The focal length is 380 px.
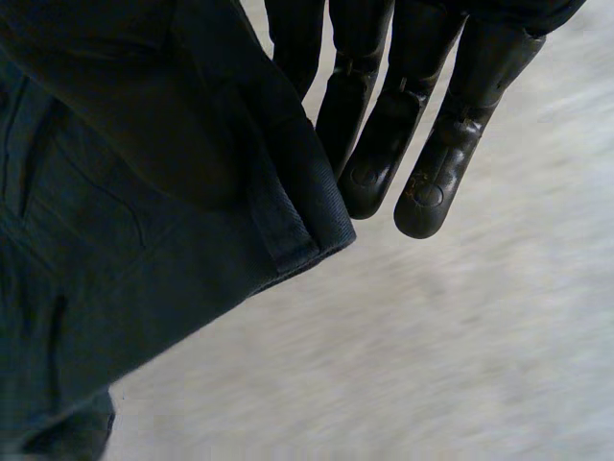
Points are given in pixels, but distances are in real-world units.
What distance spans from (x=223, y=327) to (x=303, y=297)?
0.12 m

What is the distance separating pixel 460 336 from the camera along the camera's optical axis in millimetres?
546

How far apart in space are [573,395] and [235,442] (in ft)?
1.60

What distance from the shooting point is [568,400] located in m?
0.55

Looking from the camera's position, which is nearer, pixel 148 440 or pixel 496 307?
pixel 148 440

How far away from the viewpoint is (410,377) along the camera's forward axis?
52.5cm

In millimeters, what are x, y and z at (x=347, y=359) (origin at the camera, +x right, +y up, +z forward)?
(61, -182, 520)

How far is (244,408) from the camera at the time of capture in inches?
19.32

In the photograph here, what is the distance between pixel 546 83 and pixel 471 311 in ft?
1.41

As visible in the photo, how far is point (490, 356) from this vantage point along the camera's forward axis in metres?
0.55

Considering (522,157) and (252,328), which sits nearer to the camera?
(252,328)

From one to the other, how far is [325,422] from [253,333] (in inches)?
5.92

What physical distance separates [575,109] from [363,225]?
1.461 ft

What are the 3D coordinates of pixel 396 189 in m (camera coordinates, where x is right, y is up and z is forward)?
(0.142, 0.058, 0.578)

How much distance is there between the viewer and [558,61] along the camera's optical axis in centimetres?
66.9

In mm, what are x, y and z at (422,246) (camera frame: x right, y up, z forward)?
(178, -28, 567)

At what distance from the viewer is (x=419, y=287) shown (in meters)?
0.55

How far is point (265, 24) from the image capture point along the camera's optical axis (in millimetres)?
610

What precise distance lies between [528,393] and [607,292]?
21.2cm

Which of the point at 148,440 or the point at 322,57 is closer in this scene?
the point at 148,440

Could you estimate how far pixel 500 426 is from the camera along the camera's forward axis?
20.70 inches
